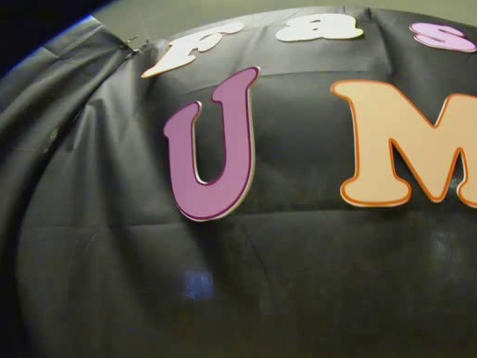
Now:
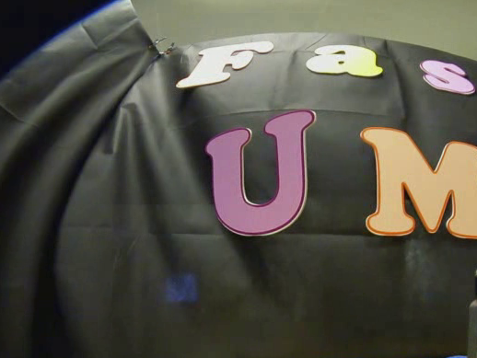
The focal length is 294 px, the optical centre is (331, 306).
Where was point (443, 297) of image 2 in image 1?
[458, 287]
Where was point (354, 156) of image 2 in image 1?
[326, 116]
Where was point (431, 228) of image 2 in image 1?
[435, 196]
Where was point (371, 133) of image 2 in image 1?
[345, 87]
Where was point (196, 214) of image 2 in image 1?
[154, 203]
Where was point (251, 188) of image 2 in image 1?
[205, 165]
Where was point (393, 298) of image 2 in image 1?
[387, 291]
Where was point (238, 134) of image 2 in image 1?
[189, 109]
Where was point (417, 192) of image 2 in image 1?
[412, 151]
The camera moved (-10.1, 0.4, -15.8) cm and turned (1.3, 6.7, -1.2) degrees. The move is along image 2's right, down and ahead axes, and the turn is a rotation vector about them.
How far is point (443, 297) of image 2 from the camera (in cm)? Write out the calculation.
In image 1: (458, 287)
Lens distortion: too large to triangulate
Estimated depth ≈ 64.5 cm
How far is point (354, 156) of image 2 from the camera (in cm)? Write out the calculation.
In image 1: (326, 116)
Lens distortion: too large to triangulate
Estimated depth ≈ 60.4 cm
